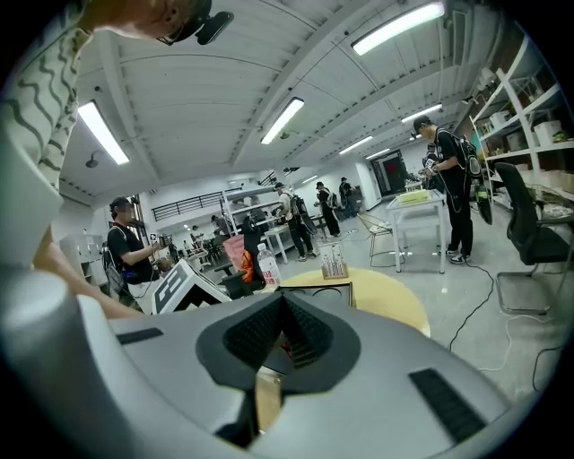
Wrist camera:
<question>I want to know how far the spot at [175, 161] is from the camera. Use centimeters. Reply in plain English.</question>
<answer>Measured from the camera, the spot at [175, 161] is 230.2 centimeters away.</answer>
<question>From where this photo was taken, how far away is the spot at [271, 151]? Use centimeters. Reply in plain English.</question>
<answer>The distance between the lens and the spot at [271, 151] is 355.4 centimeters.</answer>
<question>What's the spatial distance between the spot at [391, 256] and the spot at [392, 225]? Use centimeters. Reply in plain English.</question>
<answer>A straight line from the spot at [391, 256] to the spot at [392, 225] would be 69.6 centimeters long.</answer>
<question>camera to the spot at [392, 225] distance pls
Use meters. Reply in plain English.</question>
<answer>In this image, the depth of the spot at [392, 225] is roughly 1.234 meters.</answer>
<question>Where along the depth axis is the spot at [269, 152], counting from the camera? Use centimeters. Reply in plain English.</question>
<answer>Along the camera's viewing axis, the spot at [269, 152] is 358.1 centimeters out.</answer>
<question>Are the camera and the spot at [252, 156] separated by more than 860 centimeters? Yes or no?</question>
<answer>no</answer>
